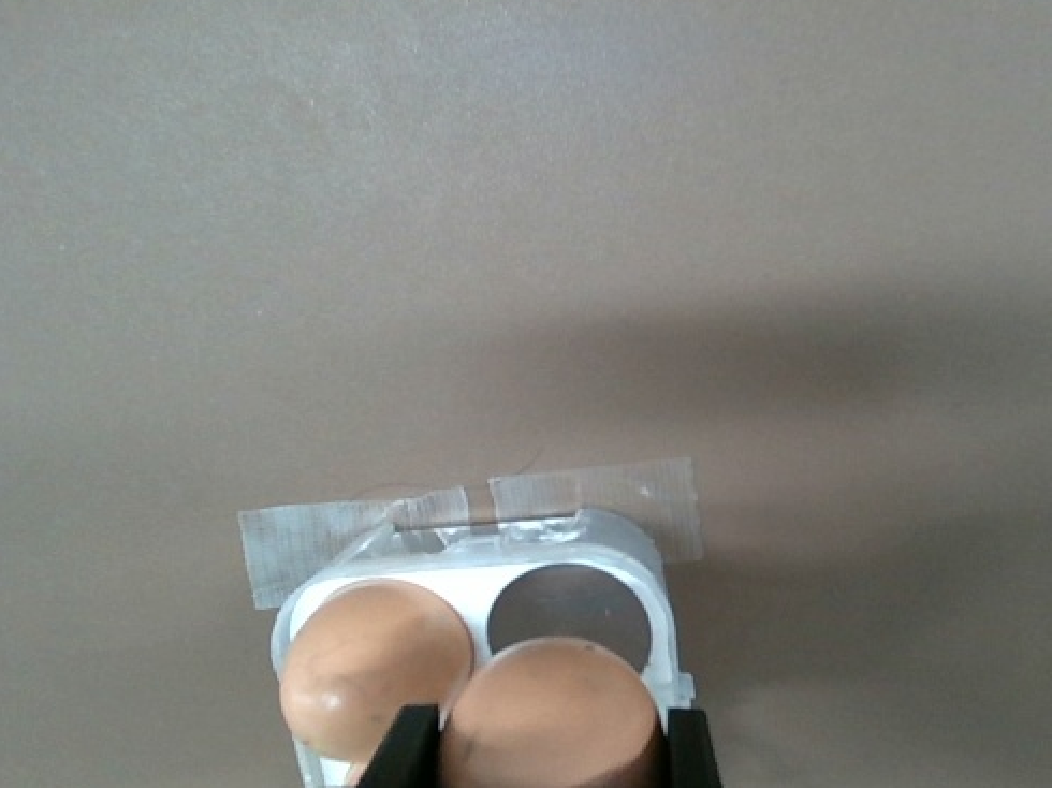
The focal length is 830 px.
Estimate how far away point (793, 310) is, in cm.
21.9
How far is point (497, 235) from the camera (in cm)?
21.7
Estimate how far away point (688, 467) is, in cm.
23.2
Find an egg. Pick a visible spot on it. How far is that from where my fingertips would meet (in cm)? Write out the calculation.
Where the fingertips would meet: pixel (556, 754), depth ≈ 16.4 cm
Egg: pixel (383, 647), depth ≈ 19.7 cm
Ahead = object depth - fingertip depth = 19.7 - 16.4 = 3.3 cm
Right of the fingertips ≈ -4.3 cm
Down from the fingertips ≈ -1.3 cm
Distance = √(ahead² + right² + down²) = √(3.3² + (-4.3)² + (-1.3)²) = 5.6 cm
